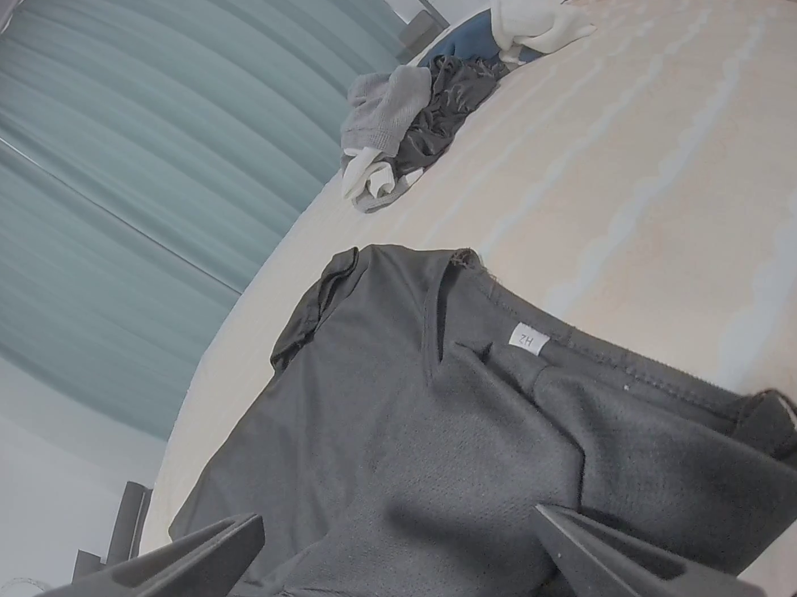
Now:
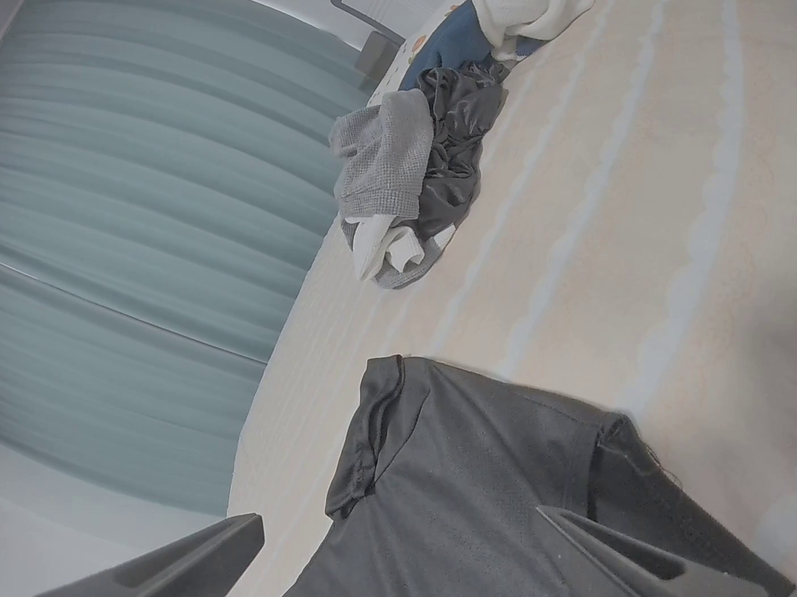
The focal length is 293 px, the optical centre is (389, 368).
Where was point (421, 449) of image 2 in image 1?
[353, 300]
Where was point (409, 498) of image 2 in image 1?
[337, 333]
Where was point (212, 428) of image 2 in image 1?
[176, 349]
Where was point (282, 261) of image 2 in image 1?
[280, 198]
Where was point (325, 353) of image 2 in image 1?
[301, 267]
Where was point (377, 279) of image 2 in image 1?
[356, 202]
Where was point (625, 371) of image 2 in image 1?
[485, 234]
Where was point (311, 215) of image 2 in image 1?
[317, 161]
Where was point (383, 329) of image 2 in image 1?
[352, 240]
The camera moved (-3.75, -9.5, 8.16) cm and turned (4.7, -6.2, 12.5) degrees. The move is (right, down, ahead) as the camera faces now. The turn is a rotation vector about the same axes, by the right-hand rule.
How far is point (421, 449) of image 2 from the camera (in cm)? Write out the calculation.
In image 1: (353, 300)
Lens distortion: small
Without the rotation = (353, 300) rotated by (-4.7, 6.2, -12.5) degrees = (374, 331)
Parallax in y = 331 - 449 = -118 px
Pixels from centre = 331 - 368 = -37 px
Depth = (focal length * move down - pixels from centre * move ahead) / parallax = (293 * (-9.5) - (-37) * 8.16) / (-118) = (-2783.5 - (-301.92)) / (-118) = -2481.58 / (-118) = 21.0 cm
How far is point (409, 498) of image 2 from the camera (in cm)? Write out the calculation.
In image 1: (337, 333)
Lens distortion: small
Without the rotation = (337, 333) rotated by (-4.7, 6.2, -12.5) degrees = (366, 366)
Parallax in y = 366 - 498 = -132 px
Pixels from centre = 366 - 368 = -2 px
Depth = (focal length * move down - pixels from centre * move ahead) / parallax = (293 * (-9.5) - (-2) * 8.16) / (-132) = (-2783.5 - (-16.32)) / (-132) = -2767.18 / (-132) = 21.0 cm
